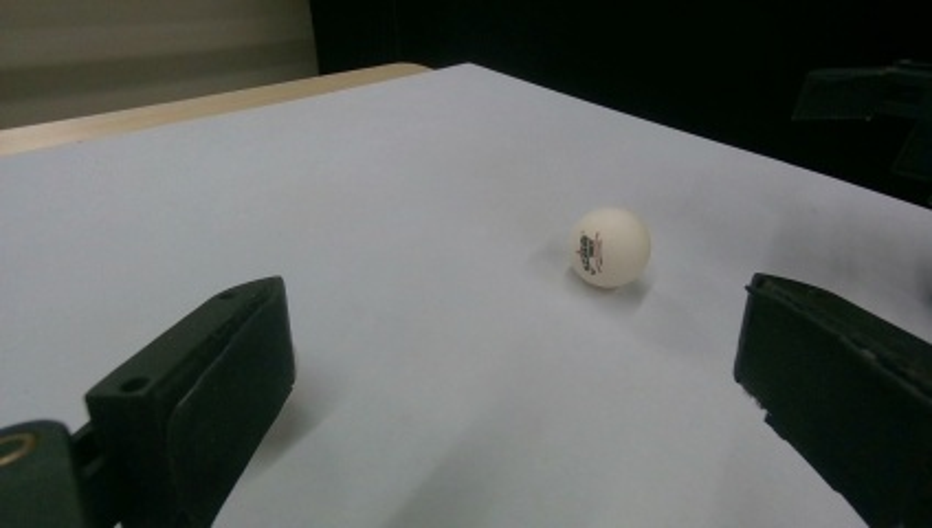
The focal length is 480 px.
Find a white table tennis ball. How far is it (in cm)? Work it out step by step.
Pixel: (609, 247)
Opposite edges: (572, 248), (649, 248)
Size in the image = 649 - 572 = 77 px
Actual size: about 3.6 cm
Distance = focal length * actual size / size in the image = 480 * 3.6 / 77 = 22.4 cm
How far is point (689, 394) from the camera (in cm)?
19.3
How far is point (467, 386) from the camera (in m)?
0.185
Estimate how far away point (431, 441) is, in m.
0.164
